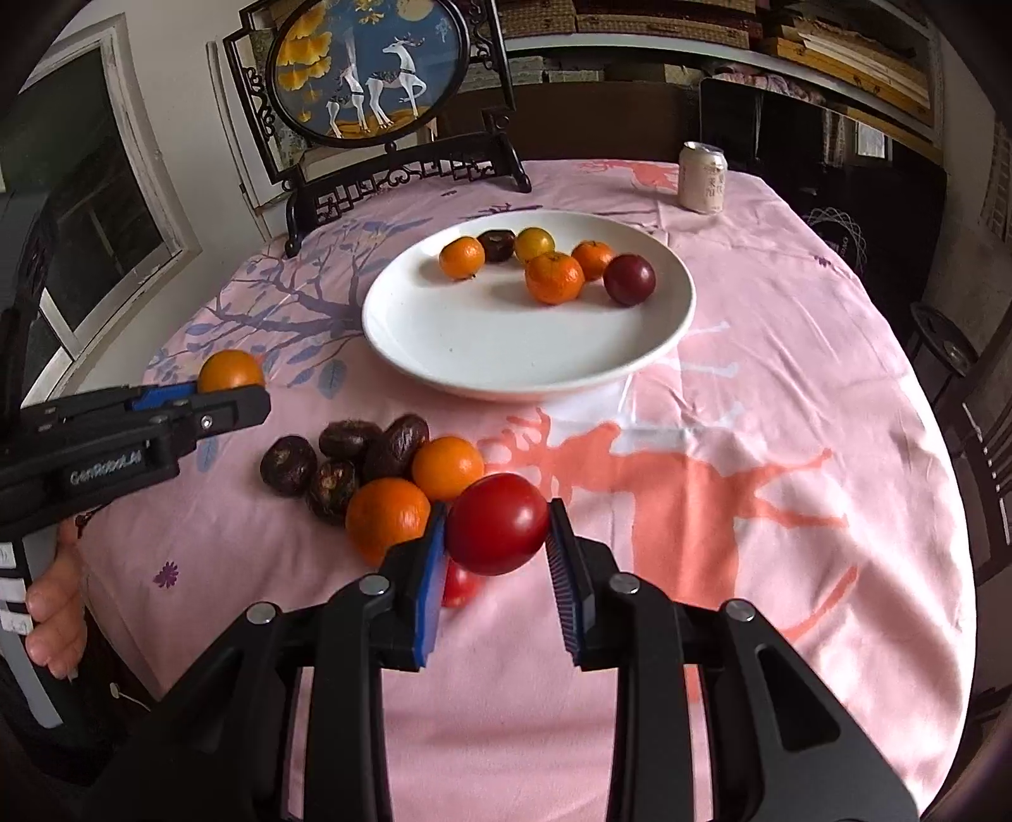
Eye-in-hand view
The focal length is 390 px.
Any idea how wide the tomato at 498,532 is?
32 mm
whats closer to the camera the plate at 493,360 or the can at 702,177
the plate
how far away is the orange at 230,370 from the camera in this shot
145 mm
